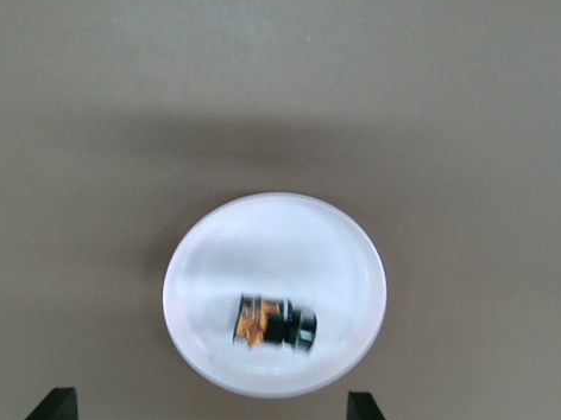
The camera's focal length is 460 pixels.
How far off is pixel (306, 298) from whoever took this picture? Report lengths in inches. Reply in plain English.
Pixel (306, 298) is at a depth of 15.5in.
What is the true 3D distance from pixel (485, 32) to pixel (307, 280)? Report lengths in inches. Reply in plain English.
Going straight from pixel (485, 32) to pixel (307, 280) covers 9.1in.
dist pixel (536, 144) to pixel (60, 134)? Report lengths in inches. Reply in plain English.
A string stretched from pixel (536, 144) to pixel (60, 134) would measure 14.6in.
